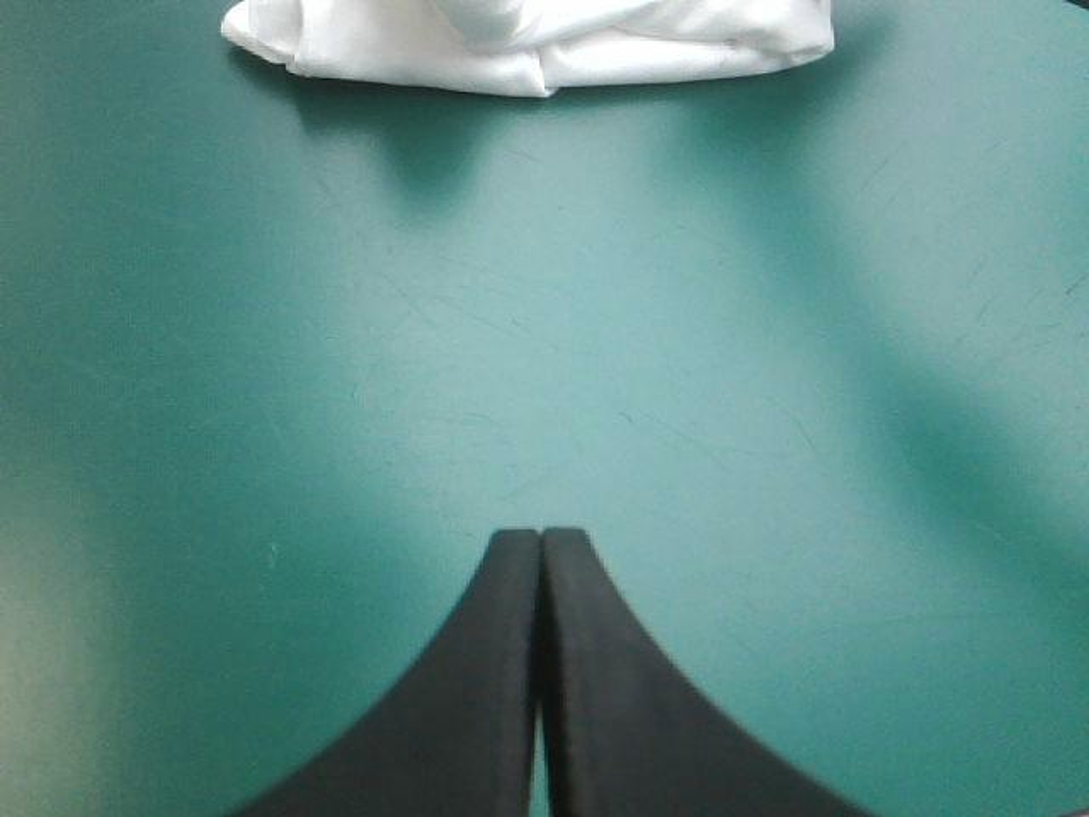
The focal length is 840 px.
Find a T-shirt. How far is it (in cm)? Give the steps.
Position in the image: (528, 43)
Edges: (240, 48), (832, 48)
Size in the image = 832 - 240 = 592 px
Real size ≈ 26.4 cm
Depth = focal length × real size / size in the image = 840 × 26.4 / 592 = 37.5 cm
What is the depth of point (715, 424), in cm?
35.9
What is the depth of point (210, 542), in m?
0.312
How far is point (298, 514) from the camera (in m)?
0.320
